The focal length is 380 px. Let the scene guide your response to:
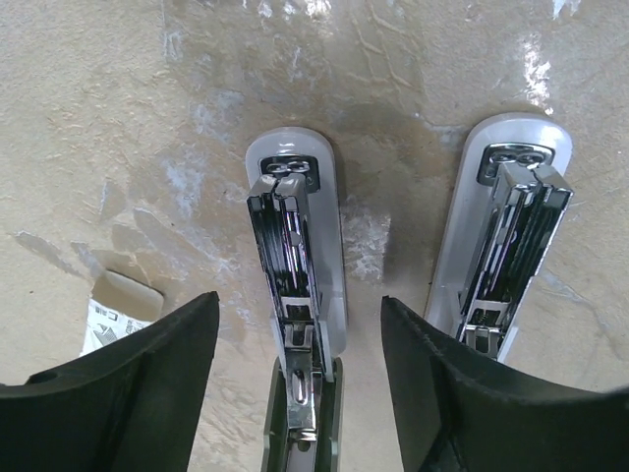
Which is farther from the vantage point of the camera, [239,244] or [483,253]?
[239,244]

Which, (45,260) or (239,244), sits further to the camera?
(45,260)

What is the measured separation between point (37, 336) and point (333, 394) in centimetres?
18.5

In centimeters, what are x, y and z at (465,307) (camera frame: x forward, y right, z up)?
(12.7, 4.8, -2.3)

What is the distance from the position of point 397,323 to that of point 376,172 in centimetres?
5.1

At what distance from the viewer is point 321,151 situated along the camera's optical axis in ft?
0.394

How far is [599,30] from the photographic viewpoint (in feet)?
0.324

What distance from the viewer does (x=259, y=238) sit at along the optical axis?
11.7cm

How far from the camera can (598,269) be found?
0.458 feet

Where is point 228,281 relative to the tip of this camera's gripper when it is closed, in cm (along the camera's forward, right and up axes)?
(2.3, -3.3, 0.5)

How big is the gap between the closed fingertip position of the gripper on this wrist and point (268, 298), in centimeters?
3.0

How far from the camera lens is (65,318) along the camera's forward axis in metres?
0.206

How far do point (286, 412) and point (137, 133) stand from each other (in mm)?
120

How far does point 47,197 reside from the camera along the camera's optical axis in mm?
159

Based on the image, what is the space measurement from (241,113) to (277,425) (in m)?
0.116

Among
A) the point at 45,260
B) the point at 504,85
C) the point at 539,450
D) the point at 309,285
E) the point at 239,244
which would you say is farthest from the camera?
the point at 45,260

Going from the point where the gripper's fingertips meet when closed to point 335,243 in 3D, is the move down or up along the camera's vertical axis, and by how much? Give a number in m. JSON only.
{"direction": "up", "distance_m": 0.023}

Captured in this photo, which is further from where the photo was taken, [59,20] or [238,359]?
[238,359]

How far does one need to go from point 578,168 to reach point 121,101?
152 millimetres

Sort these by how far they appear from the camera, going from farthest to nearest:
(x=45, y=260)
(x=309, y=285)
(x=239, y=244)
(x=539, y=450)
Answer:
(x=45, y=260)
(x=239, y=244)
(x=309, y=285)
(x=539, y=450)

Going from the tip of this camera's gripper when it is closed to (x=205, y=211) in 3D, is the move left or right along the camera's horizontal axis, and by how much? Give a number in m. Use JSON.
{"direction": "left", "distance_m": 0.037}

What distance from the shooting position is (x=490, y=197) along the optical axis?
0.359ft

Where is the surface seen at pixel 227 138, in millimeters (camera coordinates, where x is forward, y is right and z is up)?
(132, -32, 35)

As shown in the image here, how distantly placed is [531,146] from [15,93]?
6.76 inches

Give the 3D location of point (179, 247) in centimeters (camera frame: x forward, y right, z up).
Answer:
(16.4, -6.1, -0.4)

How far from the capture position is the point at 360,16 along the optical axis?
10.5cm

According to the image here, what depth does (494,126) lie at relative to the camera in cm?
10.8
